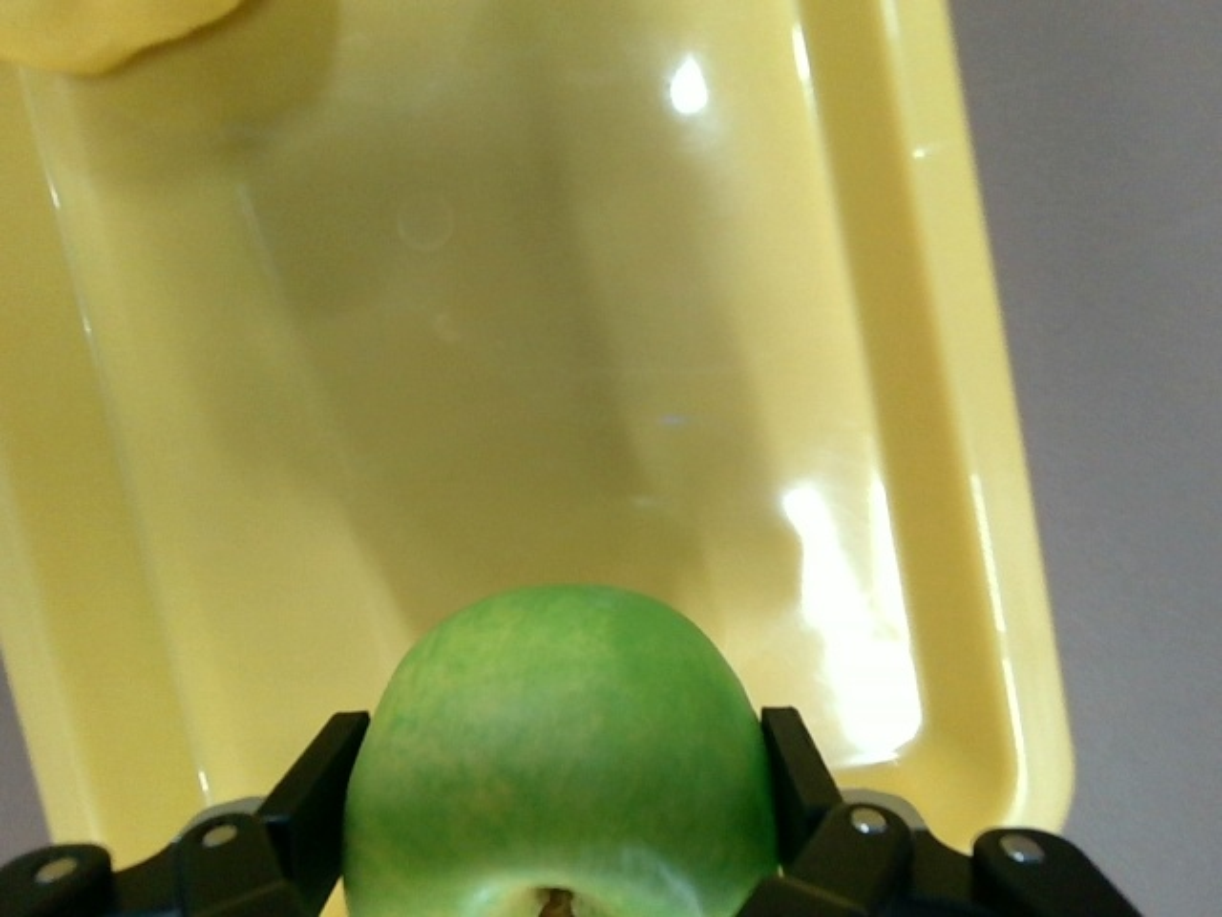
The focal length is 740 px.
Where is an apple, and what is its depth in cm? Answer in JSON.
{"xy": [562, 763], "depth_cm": 11.5}
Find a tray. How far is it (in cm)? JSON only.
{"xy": [413, 310], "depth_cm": 20.0}
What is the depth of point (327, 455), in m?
0.207
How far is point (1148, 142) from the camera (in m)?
0.178
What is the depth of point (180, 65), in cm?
20.1
